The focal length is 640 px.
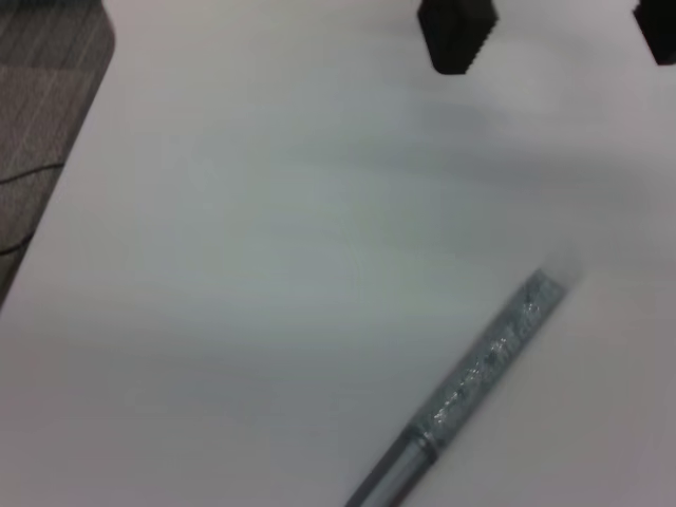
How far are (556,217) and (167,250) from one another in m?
0.157

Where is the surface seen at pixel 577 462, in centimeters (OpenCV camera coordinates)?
(7.5, 6.7, 21.0)

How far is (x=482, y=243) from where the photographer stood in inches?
10.02

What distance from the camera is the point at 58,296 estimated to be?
241mm

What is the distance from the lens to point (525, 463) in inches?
8.24

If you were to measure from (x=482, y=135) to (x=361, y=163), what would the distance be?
0.184ft

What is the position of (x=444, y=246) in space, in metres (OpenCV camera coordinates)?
(0.039, -0.003, 0.253)

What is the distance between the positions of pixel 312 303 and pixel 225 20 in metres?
0.169

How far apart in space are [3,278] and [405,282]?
1011 mm

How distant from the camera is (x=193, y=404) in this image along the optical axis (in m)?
0.219

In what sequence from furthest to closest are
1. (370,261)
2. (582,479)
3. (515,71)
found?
(515,71) → (370,261) → (582,479)

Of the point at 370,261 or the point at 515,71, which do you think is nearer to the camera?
the point at 370,261

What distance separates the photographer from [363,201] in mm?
266

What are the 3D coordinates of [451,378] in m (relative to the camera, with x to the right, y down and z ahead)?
(0.036, 0.042, 0.216)

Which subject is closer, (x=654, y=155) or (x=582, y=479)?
(x=582, y=479)

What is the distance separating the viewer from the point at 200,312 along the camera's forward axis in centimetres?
23.8

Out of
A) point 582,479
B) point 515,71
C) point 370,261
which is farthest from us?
point 515,71

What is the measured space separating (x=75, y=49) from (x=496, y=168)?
4.291ft

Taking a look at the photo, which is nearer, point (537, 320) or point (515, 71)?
point (537, 320)

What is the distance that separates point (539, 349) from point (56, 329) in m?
0.174

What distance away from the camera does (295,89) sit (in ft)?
0.985

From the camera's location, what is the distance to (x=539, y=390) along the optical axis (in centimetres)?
22.2

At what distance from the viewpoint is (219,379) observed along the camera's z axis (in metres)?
0.224
